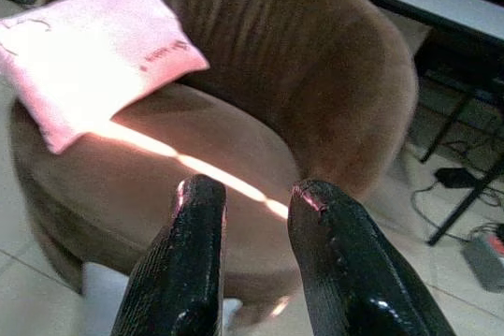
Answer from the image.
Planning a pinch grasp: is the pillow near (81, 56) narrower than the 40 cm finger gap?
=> yes
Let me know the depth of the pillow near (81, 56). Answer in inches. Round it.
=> roughly 28 in
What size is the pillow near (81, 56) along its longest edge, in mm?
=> roughly 346 mm
